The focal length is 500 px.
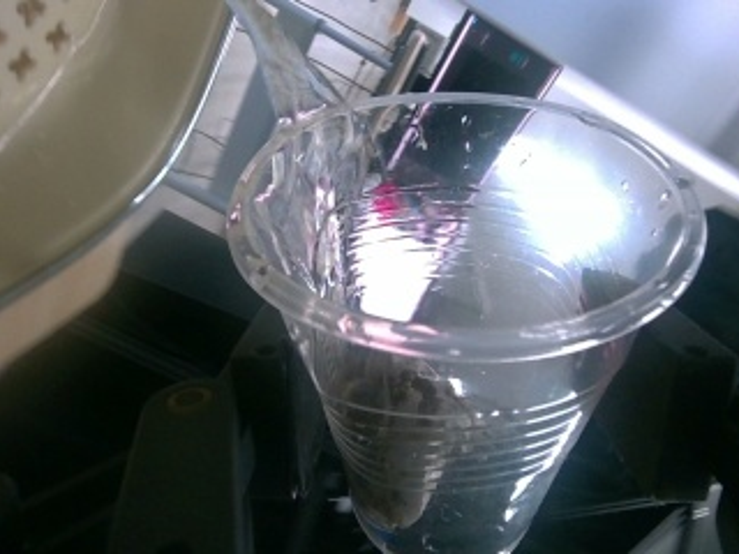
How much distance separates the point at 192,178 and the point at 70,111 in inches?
80.29

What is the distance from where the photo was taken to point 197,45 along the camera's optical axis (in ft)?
0.45

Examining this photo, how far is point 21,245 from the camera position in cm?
11.6

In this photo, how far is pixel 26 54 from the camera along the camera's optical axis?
11.6cm

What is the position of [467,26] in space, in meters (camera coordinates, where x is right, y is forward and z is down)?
(0.320, 1.597, -0.812)

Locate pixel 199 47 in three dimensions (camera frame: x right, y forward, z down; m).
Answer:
(-0.044, 0.136, -0.061)

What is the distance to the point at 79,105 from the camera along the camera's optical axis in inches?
5.16

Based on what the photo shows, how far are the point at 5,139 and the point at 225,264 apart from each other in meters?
1.82

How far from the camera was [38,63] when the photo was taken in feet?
0.40

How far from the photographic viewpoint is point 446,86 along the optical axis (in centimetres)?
168.1

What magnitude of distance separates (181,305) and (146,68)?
65.38 inches

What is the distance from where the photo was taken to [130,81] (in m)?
0.14

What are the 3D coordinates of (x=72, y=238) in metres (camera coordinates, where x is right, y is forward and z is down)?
(-0.069, 0.122, -0.009)

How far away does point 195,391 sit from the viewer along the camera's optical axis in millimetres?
72

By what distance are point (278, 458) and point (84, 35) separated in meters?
0.11

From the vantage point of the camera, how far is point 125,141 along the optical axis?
0.14 meters

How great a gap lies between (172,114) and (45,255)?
0.05 metres
